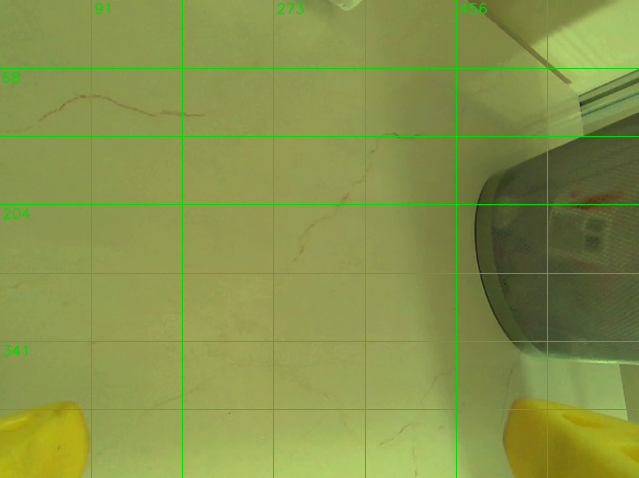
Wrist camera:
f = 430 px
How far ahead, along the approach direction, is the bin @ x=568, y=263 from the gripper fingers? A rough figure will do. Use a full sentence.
Along where the gripper points, the separation between its tips and the bin @ x=568, y=263 is 0.26 meters.
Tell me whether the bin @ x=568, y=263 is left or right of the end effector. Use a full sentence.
From the hand's current position, the bin @ x=568, y=263 is to the right.
